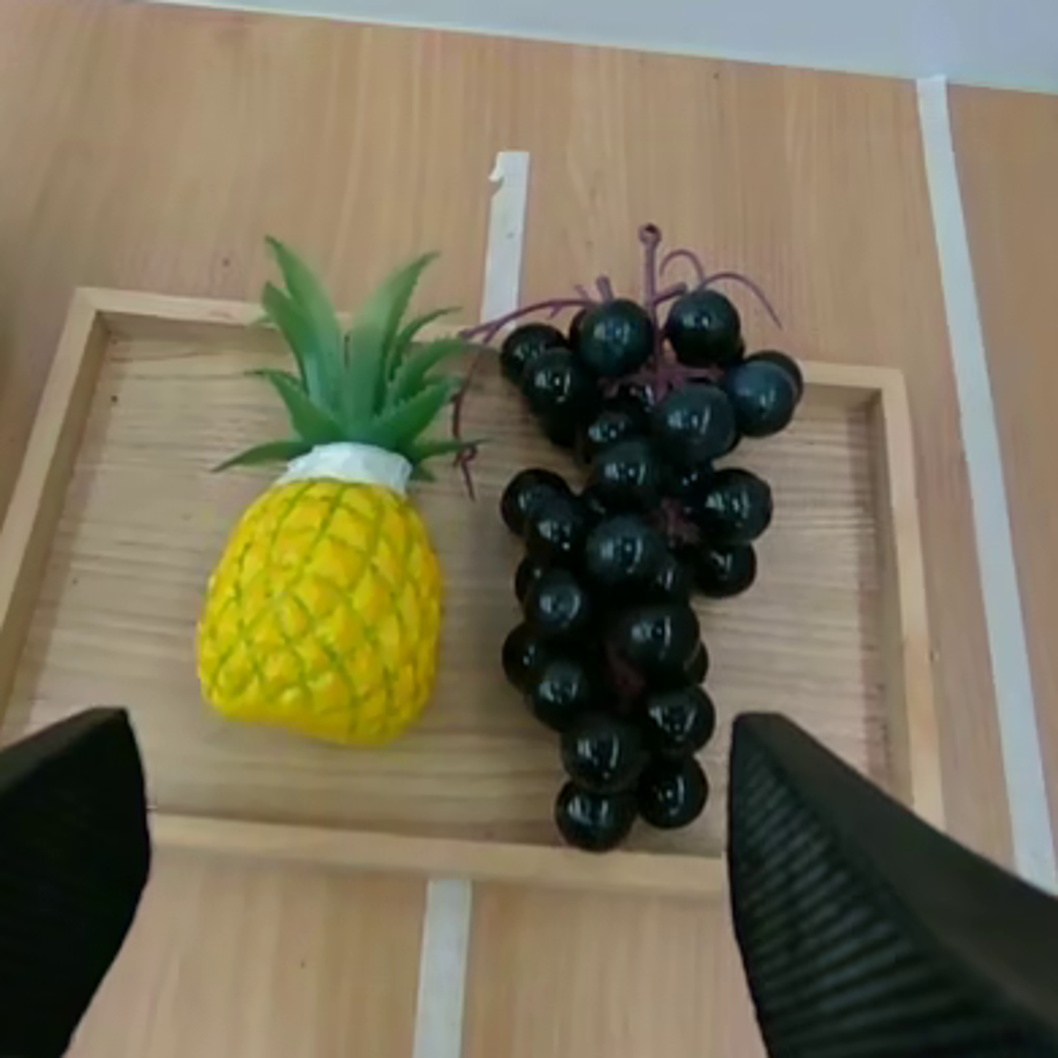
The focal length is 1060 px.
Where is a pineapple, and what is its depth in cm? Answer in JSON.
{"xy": [321, 598], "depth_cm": 24.7}
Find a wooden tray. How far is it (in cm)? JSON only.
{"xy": [123, 516], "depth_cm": 31.2}
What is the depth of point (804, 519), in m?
0.329
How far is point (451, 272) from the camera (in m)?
0.366
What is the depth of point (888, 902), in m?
0.074
